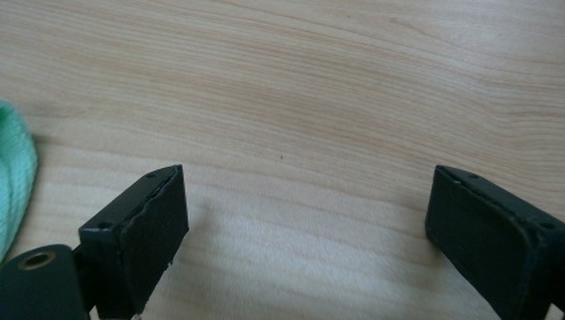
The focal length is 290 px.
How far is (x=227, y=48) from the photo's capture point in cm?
13.9

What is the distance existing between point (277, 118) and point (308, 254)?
0.056 m

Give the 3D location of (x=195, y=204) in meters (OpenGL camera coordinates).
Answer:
(-0.031, -0.016, -0.106)

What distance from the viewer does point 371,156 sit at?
4.43 inches

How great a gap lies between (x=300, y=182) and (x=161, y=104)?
0.229ft

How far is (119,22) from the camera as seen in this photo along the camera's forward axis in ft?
0.493

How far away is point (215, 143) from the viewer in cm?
11.7

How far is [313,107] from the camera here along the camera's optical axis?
0.405 feet

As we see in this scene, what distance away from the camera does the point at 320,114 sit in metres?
0.122

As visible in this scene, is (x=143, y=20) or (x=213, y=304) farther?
(x=143, y=20)

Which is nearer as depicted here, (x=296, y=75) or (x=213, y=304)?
(x=213, y=304)

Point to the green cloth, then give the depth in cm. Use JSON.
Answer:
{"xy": [13, 180], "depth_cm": 10.7}

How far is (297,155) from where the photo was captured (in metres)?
0.114

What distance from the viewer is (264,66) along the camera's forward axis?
13.4cm

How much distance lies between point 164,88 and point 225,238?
74 millimetres

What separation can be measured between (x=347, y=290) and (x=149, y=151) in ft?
0.294

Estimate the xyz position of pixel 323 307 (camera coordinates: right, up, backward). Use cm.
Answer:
(1.3, -4.5, -8.9)

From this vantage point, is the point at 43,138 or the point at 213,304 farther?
the point at 43,138
